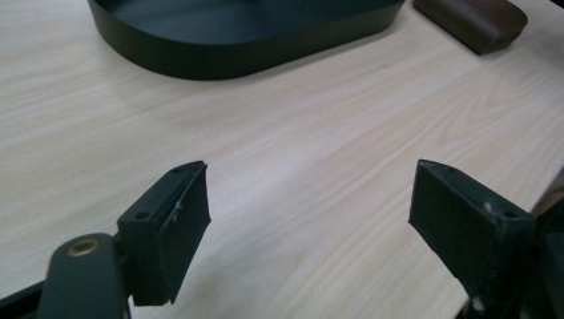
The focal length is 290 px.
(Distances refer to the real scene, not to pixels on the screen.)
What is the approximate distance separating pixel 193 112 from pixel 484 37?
0.939 feet

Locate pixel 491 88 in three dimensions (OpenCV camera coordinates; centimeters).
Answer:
(19.5, -6.7, 26.7)

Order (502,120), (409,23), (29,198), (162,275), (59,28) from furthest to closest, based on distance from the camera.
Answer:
(409,23) → (502,120) → (59,28) → (29,198) → (162,275)

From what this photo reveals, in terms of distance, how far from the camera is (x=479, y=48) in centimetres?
28.7

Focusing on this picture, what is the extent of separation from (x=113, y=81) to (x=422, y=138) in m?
0.213

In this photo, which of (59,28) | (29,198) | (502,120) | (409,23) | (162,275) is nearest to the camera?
(162,275)

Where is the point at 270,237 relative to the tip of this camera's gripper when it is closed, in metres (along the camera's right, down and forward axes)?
(-0.016, 0.033, 0.035)

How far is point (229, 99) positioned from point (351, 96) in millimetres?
92

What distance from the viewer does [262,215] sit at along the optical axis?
15.4 cm

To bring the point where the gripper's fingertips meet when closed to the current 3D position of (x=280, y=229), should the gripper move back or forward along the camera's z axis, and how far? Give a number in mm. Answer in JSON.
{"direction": "forward", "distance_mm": 39}

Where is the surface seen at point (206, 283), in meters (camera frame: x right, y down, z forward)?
(-0.034, 0.057, 0.131)

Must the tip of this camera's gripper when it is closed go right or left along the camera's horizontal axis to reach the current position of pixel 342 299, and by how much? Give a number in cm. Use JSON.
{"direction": "right", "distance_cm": 2.0}

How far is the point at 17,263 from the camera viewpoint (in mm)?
121

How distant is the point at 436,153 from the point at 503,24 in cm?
18.2

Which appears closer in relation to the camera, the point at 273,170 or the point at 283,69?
the point at 273,170

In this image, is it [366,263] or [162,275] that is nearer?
[162,275]

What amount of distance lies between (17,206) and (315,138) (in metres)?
0.159

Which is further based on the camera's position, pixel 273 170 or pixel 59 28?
pixel 59 28

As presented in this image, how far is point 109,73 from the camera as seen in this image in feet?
0.596

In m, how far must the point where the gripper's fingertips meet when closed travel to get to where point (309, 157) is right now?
0.068

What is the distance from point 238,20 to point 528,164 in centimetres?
25.6

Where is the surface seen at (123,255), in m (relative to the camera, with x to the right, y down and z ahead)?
(-0.036, 0.022, 0.065)

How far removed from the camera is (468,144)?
21.8 centimetres

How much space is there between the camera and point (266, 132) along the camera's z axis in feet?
0.604

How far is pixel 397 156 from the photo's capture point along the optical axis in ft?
0.644

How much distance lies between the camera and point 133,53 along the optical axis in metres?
0.182

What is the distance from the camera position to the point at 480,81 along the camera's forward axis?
0.880 ft
